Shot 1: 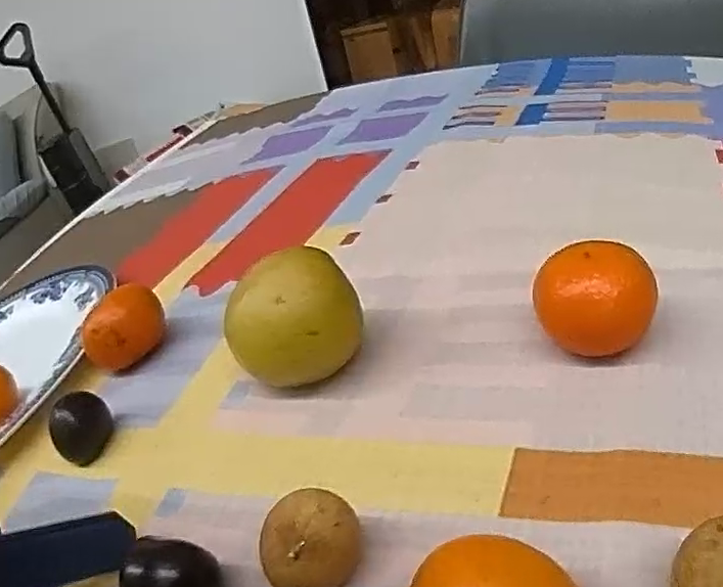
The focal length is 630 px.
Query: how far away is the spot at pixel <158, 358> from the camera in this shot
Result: About 280mm.
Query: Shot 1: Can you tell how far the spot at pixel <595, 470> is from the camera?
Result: About 156mm.
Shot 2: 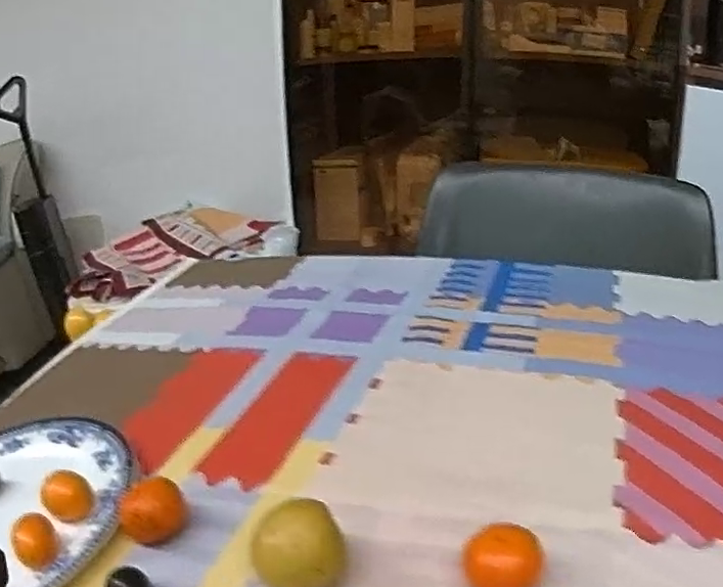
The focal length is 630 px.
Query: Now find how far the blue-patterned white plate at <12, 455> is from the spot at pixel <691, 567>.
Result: About 486mm.
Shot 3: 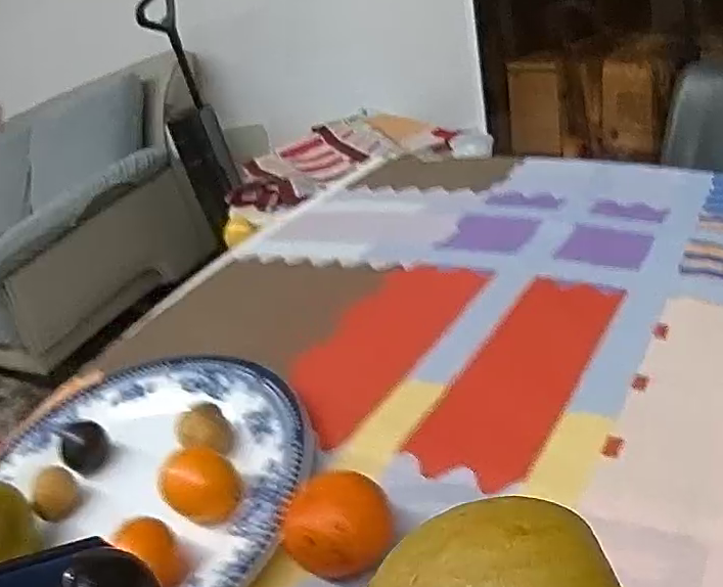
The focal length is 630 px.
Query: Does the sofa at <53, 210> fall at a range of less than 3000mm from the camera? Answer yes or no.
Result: Yes.
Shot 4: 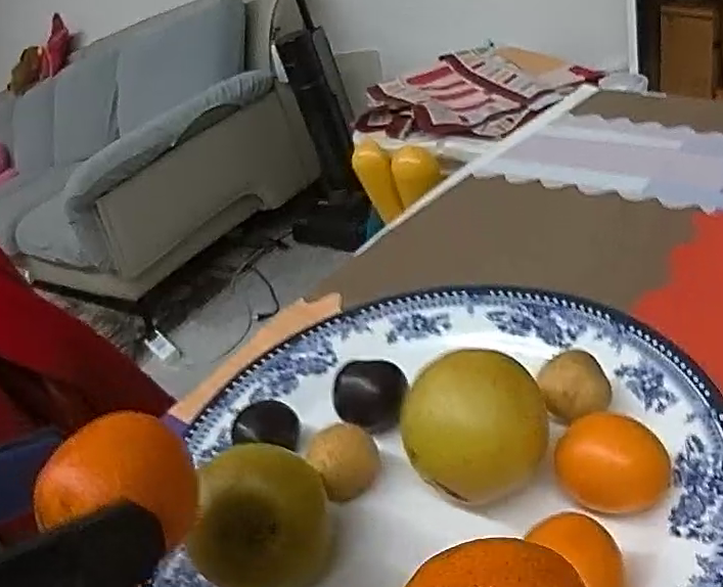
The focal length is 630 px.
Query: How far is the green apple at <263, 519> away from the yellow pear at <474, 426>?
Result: About 68mm.
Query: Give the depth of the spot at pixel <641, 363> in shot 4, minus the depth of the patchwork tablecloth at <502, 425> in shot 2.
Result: -196mm.
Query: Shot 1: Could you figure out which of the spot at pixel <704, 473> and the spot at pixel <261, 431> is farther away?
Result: The spot at pixel <261, 431>.
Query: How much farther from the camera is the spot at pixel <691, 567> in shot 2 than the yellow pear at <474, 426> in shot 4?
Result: 94mm.
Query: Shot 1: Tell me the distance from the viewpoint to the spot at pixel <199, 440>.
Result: About 218mm.
